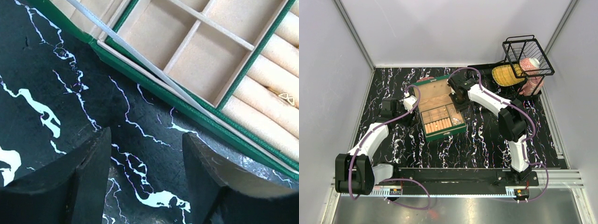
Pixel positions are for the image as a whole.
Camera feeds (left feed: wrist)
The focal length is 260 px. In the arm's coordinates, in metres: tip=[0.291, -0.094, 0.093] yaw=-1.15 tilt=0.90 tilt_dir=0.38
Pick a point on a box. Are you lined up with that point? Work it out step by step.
Box: at (137, 71)
Going straight down, the gripper lands at: (144, 129)
Gap right in the picture ≈ -0.006 m
Gap up in the picture ≈ 0.042 m
Picture right, in the arm's axes = (cos(yaw), sin(yaw)) = (cos(-1.15), sin(-1.15)) = (0.408, -0.913)
Picture up, in the arm's axes = (-sin(yaw), cos(yaw)) = (0.913, 0.408)
Move = gap right × picture right + gap up × picture up = -0.006 × (0.408, -0.913) + 0.042 × (0.913, 0.408) = (0.036, 0.023) m
New position = tip + move = (0.291, -0.094) + (0.036, 0.023) = (0.327, -0.071) m
Distance to move = √(0.036² + 0.023²) = 0.043 m
Lined up (within 0.02 m)? 0.043 ≥ 0.02, so no
